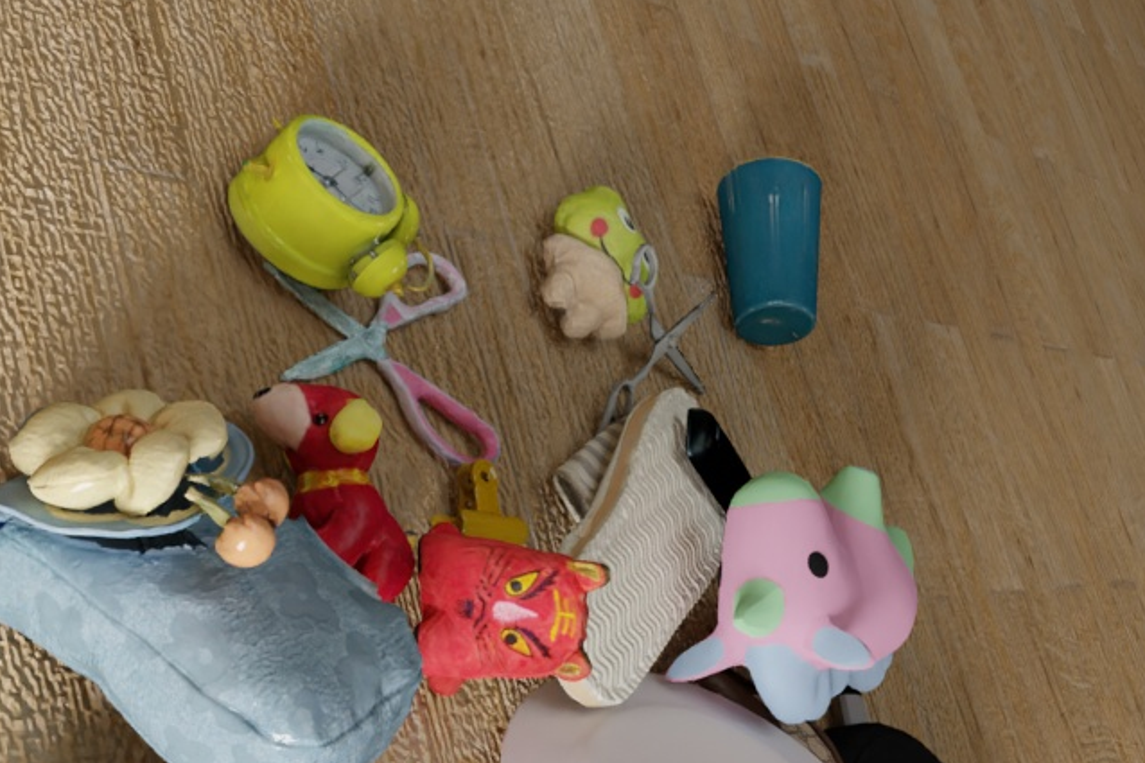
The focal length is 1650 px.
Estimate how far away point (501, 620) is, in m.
0.777
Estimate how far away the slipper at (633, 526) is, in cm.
95.3
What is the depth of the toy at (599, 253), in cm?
104.7
